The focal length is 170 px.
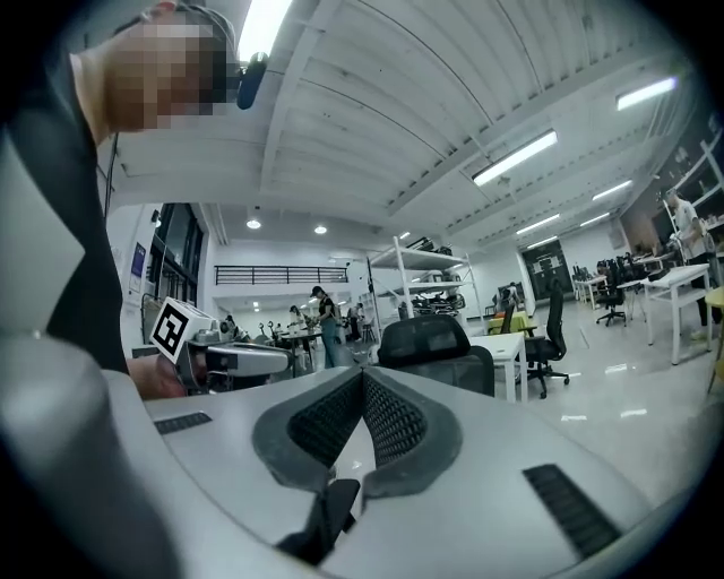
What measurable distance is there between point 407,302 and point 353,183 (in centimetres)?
175.0

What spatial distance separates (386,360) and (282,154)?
83.87 inches

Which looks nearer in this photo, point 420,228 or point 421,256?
point 421,256

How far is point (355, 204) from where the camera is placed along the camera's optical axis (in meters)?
2.505

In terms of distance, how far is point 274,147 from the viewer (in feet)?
4.006

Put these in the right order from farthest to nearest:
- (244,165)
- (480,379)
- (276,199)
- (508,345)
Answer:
(276,199) → (244,165) → (508,345) → (480,379)

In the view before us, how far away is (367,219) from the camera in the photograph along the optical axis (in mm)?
2818

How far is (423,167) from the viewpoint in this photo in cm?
200.1

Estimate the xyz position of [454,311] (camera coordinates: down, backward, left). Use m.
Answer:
(0.400, -2.263, -1.302)

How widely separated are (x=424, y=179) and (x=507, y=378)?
8.172 ft

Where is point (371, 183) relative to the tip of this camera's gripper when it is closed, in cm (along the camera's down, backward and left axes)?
(-148.2, -213.1, -12.6)

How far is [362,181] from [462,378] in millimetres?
2435

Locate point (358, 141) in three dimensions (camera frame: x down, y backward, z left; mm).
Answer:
(-1529, -1532, 56)

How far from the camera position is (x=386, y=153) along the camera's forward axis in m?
1.725

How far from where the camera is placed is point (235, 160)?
4.391ft

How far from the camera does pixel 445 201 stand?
2.841 m

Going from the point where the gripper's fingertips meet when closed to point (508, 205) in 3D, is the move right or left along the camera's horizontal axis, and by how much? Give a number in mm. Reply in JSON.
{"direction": "right", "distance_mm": 2947}

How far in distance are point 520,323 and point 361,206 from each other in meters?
3.560

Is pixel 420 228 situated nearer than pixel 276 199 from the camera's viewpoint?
No

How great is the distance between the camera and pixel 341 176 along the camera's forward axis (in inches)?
79.62

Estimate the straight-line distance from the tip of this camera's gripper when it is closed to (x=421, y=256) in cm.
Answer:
230.8

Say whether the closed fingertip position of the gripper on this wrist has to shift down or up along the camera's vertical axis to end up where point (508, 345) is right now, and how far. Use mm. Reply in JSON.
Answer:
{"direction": "down", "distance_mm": 407}

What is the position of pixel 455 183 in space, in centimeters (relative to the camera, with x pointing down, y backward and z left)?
(-161.4, -233.5, -148.5)

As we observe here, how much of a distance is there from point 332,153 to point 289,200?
79.5cm

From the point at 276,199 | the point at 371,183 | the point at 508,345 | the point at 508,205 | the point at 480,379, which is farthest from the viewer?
the point at 508,205

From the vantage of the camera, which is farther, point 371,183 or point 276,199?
point 371,183

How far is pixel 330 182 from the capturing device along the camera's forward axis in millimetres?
2085
